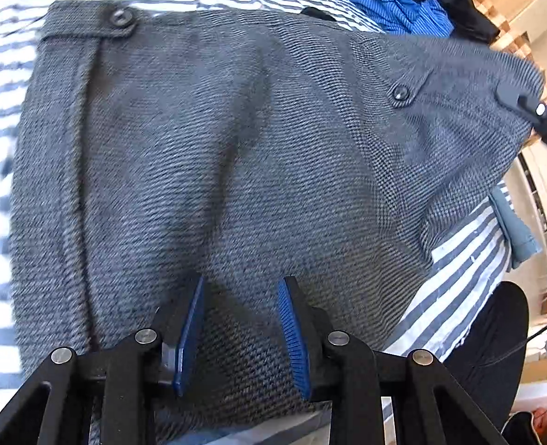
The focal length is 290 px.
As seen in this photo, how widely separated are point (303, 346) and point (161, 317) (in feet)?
0.15

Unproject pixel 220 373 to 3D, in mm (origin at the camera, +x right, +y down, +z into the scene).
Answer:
(-22, 67, 113)

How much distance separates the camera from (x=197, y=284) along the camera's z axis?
0.350ft

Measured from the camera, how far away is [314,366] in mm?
72

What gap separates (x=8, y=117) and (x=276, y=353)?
0.22 m

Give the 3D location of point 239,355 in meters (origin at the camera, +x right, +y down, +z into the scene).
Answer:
(-0.014, 0.060, 0.119)

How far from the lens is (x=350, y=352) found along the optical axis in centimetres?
7.4

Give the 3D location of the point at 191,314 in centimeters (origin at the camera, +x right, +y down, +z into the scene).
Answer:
(-2.6, 3.1, 8.8)

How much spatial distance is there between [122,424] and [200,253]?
0.314ft

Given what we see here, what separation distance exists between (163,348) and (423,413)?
71 millimetres

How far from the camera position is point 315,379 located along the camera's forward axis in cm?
6.8

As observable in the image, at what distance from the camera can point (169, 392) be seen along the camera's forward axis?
6.2 cm

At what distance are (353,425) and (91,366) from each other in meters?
0.07

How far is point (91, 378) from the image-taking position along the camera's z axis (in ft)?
0.19

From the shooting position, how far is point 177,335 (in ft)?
0.25

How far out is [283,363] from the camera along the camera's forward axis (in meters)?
0.12

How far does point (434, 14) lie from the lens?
339mm

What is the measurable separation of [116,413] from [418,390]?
72 mm
